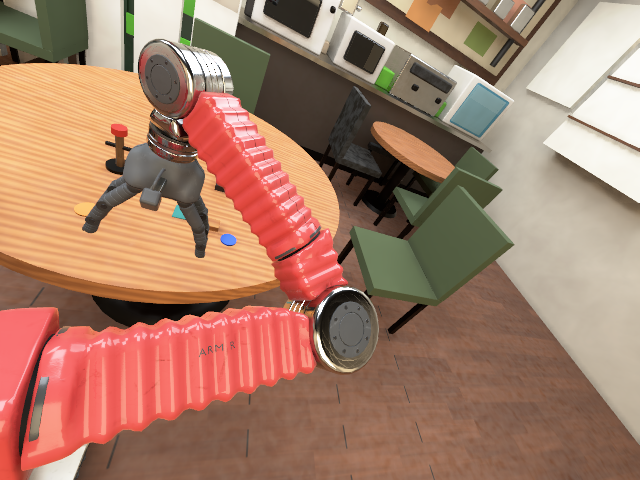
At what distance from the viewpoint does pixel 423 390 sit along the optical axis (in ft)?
5.297

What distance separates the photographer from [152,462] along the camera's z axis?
928 mm

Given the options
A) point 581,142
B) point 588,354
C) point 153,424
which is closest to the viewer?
point 153,424

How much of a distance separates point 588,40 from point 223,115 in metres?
4.685

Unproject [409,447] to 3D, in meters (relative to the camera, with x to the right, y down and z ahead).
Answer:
(0.443, 1.028, 1.342)

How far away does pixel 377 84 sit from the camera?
9.678ft

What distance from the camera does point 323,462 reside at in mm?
1142

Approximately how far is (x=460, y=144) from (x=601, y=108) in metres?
1.240

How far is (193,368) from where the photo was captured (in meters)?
0.224

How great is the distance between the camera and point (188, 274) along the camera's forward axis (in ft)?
2.127

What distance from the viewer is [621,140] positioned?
2.426 metres

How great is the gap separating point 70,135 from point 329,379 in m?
1.435

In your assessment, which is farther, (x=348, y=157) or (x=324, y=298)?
(x=348, y=157)

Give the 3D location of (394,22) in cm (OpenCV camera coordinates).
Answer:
(88.3, -257.9, 321.2)

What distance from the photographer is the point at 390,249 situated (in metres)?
1.695

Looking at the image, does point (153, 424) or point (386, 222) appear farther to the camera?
point (386, 222)

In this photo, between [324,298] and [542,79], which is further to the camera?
[542,79]

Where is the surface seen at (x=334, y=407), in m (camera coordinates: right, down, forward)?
(0.071, 0.817, 1.321)

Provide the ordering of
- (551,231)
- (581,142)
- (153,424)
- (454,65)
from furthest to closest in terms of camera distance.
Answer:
(454,65) → (551,231) → (581,142) → (153,424)

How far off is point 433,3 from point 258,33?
214.1 cm

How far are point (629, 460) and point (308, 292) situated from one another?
3.191 metres

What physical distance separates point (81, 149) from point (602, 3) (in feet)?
16.466

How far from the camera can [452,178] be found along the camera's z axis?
6.369 ft
